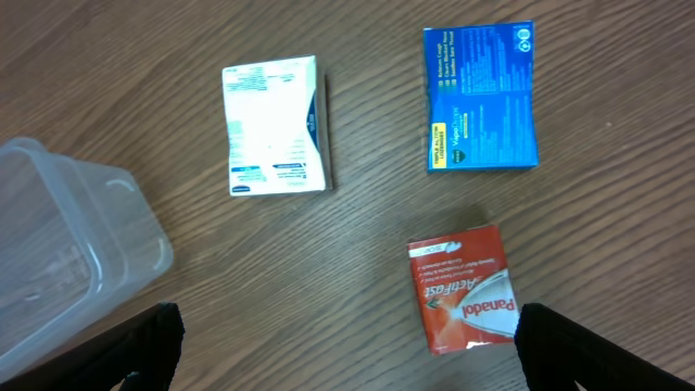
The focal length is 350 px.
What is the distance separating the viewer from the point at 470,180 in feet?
0.979

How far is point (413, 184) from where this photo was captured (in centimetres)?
30.6

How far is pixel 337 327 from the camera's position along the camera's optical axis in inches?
12.27

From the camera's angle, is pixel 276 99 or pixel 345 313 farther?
pixel 345 313

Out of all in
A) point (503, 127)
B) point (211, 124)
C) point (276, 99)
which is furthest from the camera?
point (211, 124)

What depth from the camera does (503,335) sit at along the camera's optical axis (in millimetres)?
259

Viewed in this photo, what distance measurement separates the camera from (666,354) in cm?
27.2

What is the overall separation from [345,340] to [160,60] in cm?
32.4

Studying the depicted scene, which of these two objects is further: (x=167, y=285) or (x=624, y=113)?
(x=167, y=285)

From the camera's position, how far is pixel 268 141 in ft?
0.945

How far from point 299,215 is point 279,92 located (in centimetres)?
10.8

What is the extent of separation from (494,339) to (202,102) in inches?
12.87

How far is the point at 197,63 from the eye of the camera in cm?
34.2

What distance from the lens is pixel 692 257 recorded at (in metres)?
0.271

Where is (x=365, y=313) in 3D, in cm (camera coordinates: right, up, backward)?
(1.8, -10.5, -30.8)

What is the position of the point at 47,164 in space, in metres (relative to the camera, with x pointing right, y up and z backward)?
(-0.209, 0.021, -0.246)

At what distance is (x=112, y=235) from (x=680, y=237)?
1.441ft

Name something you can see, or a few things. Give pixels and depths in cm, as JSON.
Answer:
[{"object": "blue box", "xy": [481, 96], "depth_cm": 26.7}, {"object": "red Panadol box", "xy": [467, 288], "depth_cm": 26.6}, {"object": "white box", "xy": [274, 126], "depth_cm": 28.8}, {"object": "container", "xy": [65, 250], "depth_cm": 35.6}]
